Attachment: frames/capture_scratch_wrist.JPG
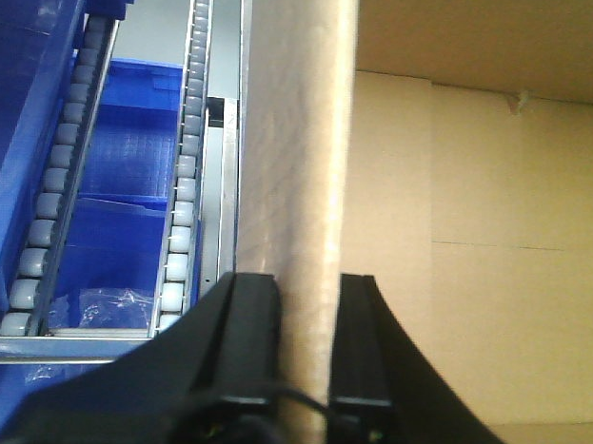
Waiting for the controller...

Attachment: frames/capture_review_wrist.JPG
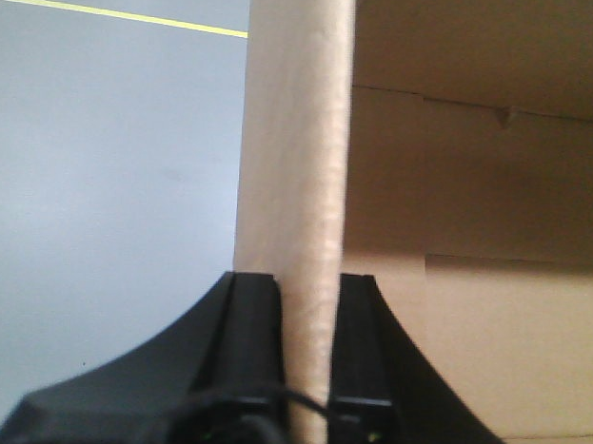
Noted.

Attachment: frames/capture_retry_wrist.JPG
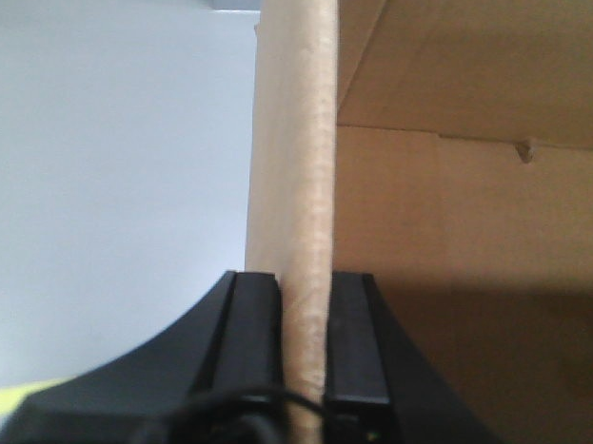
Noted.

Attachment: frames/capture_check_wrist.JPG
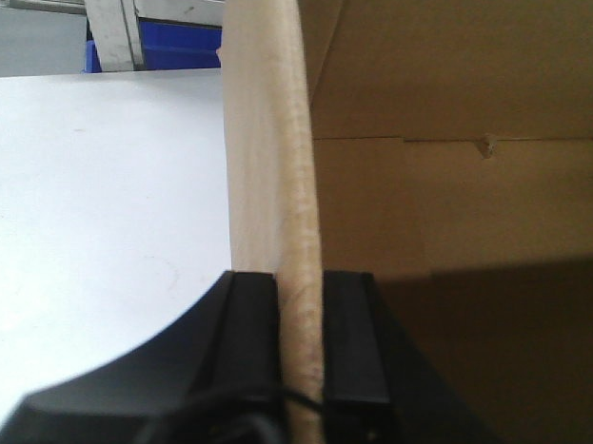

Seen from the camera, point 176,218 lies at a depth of 0.564m.
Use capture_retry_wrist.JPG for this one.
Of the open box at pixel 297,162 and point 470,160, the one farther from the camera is point 470,160.
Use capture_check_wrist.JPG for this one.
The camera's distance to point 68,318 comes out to 0.489m.
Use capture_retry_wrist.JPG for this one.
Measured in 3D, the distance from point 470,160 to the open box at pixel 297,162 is 0.304m.
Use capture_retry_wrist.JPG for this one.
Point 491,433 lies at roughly 0.066m from the camera.
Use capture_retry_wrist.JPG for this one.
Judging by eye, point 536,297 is 0.354m from the camera.
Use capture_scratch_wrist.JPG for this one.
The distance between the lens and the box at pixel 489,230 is 0.364m.
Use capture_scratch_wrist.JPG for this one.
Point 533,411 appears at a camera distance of 0.352m.
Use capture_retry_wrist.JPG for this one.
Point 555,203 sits 0.379m from the camera.
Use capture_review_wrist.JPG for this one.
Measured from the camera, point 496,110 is 0.387m away.
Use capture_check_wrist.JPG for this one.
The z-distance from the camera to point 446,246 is 0.365m.
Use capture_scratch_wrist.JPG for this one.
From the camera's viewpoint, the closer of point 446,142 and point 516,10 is point 516,10.
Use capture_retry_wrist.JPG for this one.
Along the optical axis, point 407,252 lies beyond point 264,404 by 0.275m.
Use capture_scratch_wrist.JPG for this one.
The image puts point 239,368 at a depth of 0.081m.
